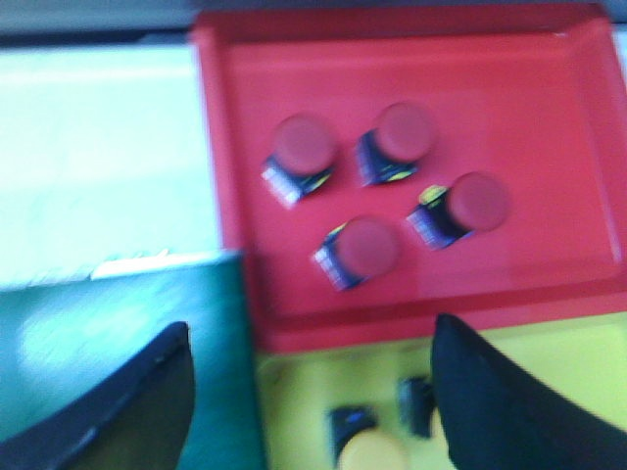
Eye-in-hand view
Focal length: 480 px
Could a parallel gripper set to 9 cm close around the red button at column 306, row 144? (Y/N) Y.
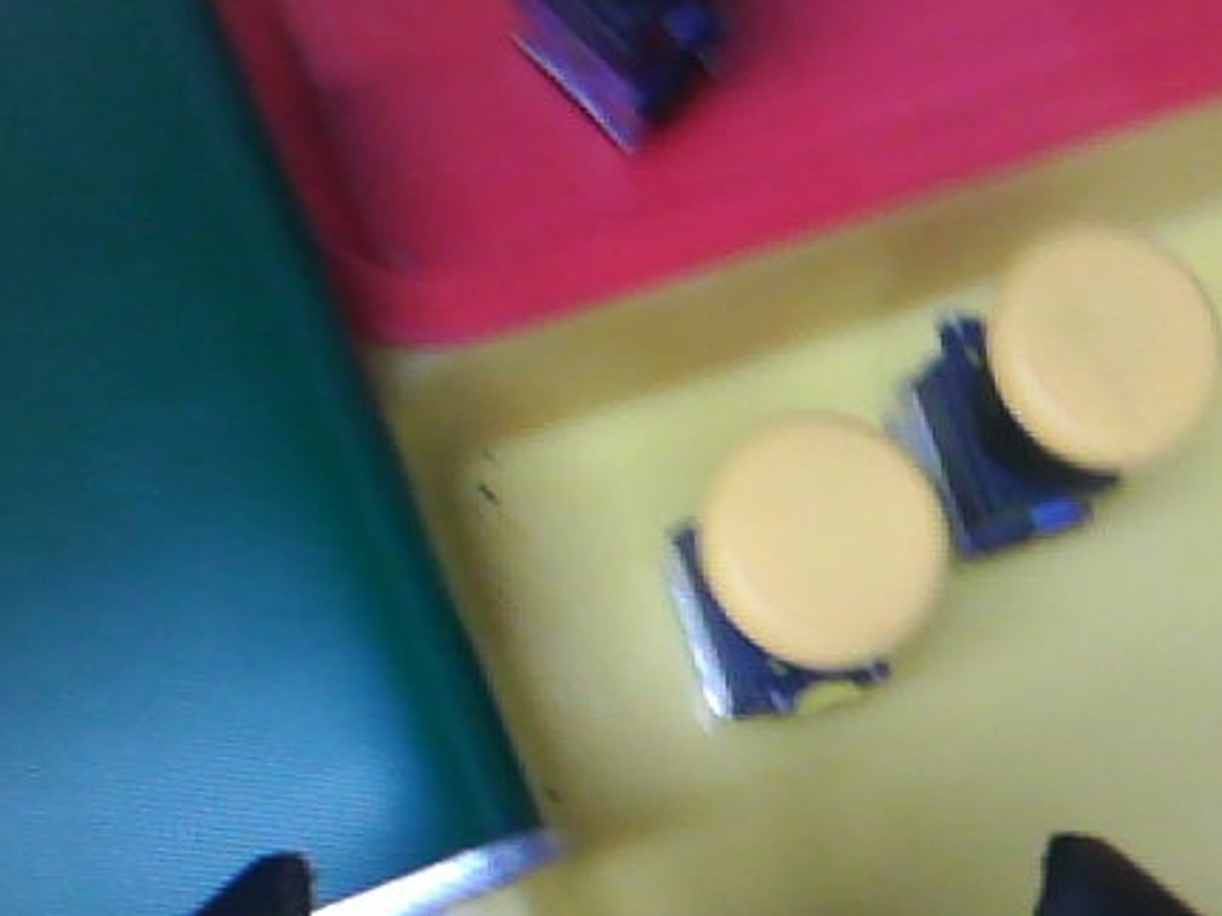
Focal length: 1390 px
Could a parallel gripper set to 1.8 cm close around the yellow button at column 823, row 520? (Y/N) N.
